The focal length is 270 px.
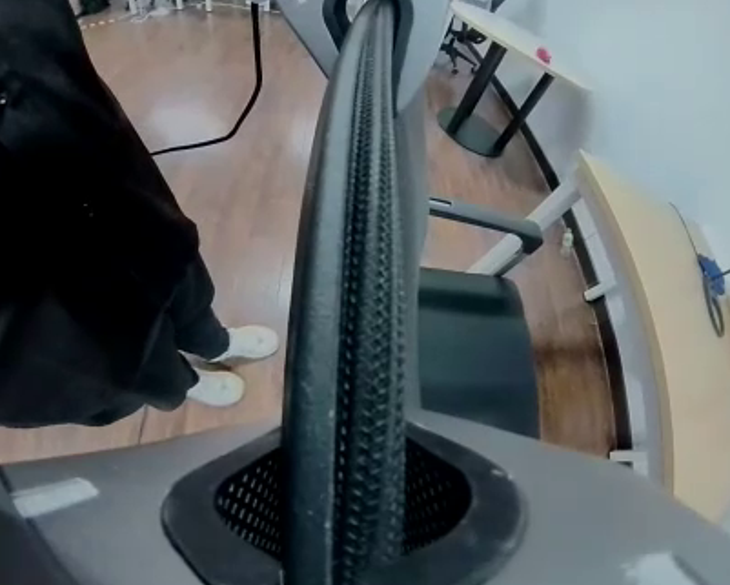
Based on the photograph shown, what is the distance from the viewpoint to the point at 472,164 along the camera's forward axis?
168.0 centimetres

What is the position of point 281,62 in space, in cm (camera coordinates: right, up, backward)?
(-64.6, 180.4, -168.6)

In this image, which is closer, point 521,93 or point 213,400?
point 213,400

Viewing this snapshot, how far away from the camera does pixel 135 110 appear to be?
121.0 centimetres

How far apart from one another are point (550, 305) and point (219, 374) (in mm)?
1647

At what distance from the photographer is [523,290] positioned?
138.4cm

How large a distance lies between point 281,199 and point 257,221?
0.164m

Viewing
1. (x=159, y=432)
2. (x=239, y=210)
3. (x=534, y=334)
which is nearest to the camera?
(x=159, y=432)

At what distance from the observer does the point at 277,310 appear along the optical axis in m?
1.035

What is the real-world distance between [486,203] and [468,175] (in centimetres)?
22.6

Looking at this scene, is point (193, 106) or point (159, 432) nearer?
point (159, 432)

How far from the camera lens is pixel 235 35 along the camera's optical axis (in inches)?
70.39

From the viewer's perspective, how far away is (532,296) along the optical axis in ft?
4.552

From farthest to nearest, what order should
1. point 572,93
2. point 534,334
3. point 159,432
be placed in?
1. point 572,93
2. point 534,334
3. point 159,432

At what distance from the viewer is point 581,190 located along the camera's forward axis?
0.625 meters

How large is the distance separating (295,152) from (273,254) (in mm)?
643

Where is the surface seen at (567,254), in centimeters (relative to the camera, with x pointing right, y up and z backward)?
(132.7, 22.7, -158.1)

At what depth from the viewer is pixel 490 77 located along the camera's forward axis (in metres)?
1.388

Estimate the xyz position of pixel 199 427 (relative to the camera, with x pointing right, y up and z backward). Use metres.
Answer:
(-0.574, -0.487, -0.833)

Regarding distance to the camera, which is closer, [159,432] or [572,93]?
[159,432]

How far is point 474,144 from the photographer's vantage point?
1.733 metres

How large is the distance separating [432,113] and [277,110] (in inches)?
45.23

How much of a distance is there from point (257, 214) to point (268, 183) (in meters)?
0.198
